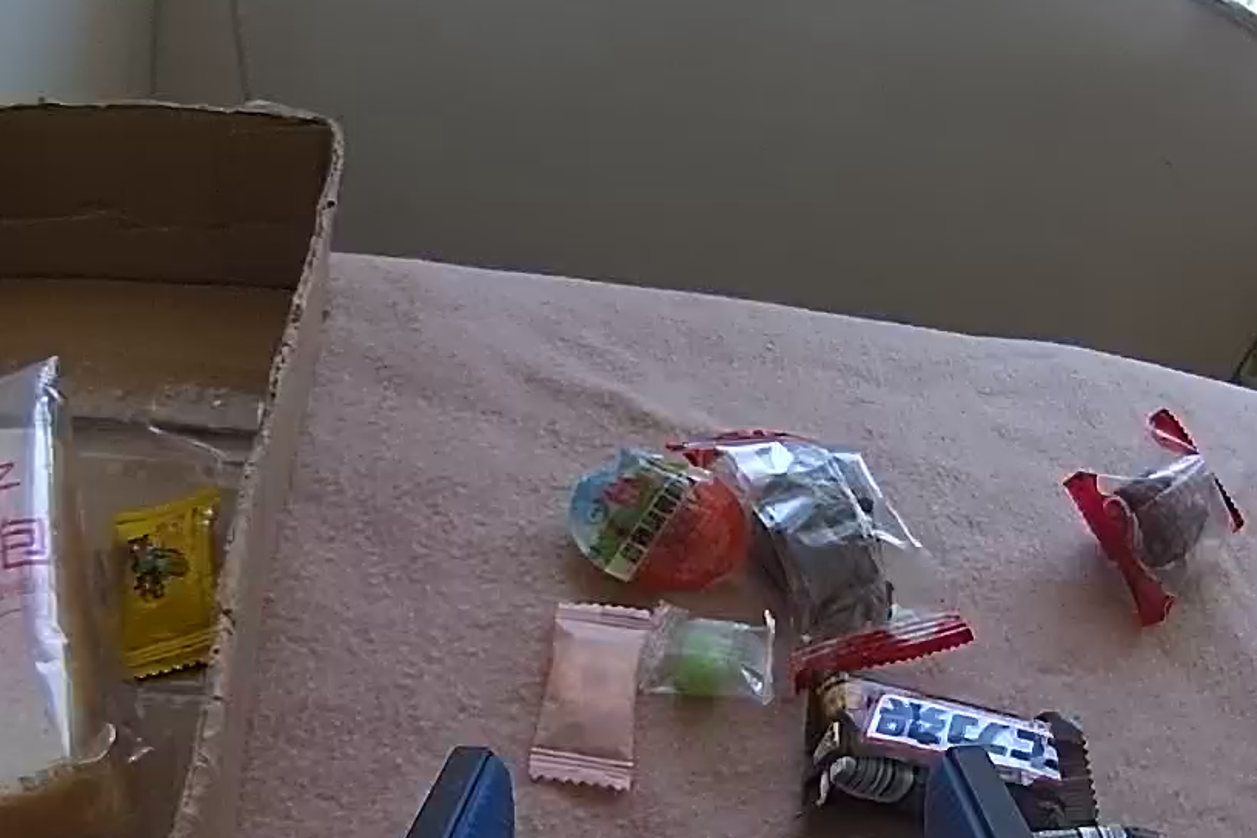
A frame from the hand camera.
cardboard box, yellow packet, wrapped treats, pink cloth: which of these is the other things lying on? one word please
cloth
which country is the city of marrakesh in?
marrakesh is in morocco.
Estimate the jelly cup seen at (655, 518)'s real width, not how big it looks in the image. A rough figure will do. Don't use digits.
two inches
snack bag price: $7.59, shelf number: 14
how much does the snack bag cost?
$7.59
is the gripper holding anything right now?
no, it looks empty
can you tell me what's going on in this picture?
several wrapped snacks and sweets are spread on a pink cloth next to an open cardboard box with more packets in it, with two dark gripper tips at the bottom.
